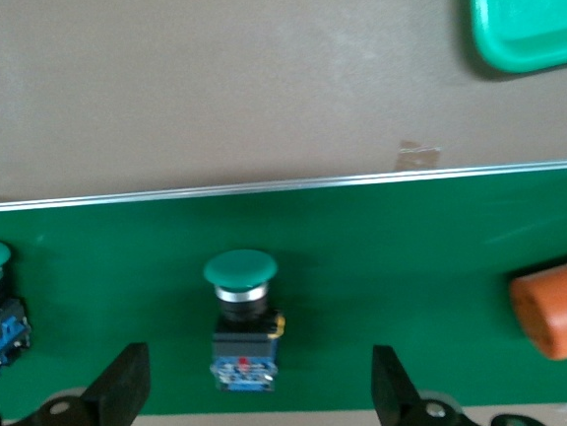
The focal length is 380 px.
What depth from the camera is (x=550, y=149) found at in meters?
0.264

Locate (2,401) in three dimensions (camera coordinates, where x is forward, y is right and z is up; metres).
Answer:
(0.264, -0.195, -0.131)

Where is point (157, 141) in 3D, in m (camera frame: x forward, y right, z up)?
(0.283, -0.093, 0.053)

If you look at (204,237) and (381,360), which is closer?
(381,360)

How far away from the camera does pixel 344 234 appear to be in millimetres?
217

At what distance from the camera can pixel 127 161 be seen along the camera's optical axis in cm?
28.8

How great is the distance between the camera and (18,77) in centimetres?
27.8

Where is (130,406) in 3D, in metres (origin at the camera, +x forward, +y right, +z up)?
(0.133, -0.054, -0.068)

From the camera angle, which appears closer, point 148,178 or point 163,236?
point 163,236

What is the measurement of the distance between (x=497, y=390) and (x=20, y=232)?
308 millimetres

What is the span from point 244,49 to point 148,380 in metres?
0.213

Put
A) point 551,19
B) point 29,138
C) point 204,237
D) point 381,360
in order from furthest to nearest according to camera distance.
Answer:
point 29,138 > point 551,19 > point 204,237 > point 381,360

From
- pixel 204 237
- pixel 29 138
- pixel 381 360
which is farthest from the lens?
pixel 29 138

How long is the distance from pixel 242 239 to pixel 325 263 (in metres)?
0.050

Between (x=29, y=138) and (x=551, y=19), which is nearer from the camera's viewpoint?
(x=551, y=19)

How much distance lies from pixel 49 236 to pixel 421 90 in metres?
0.259

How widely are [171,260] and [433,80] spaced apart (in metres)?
0.210

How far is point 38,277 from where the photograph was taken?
23.8 centimetres

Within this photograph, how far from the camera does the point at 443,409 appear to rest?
0.333ft

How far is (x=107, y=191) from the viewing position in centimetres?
29.5

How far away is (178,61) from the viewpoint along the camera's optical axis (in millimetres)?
268

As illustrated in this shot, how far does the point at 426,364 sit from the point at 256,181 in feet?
0.550

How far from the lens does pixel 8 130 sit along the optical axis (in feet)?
0.946
